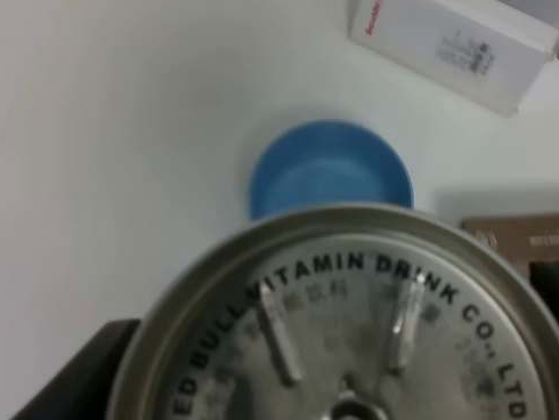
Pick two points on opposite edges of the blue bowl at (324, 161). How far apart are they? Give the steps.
Actual size ≈ 10.9 cm
Edges: (254, 172), (400, 161)
Size in pixels = √((400 - 254)² + (172 - 161)²) = 146 px
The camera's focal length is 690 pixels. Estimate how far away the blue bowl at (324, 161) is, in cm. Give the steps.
Distance from the camera = focal length · actual size / size in pixels = 690 · 10.9 / 146 = 51.5 cm
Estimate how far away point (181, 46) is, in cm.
56.9
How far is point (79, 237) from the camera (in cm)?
49.7
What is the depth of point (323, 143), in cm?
53.0
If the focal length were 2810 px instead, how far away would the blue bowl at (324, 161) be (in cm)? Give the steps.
Distance from the camera = focal length · actual size / size in pixels = 2810 · 10.9 / 146 = 209.8 cm
